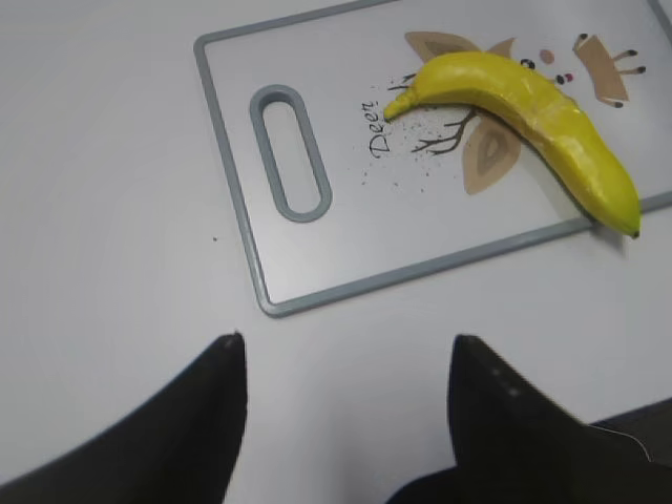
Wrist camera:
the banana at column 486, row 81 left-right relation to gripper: Right.
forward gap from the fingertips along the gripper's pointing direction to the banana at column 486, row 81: 11 inches.
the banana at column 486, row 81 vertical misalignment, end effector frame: Up 2 inches.
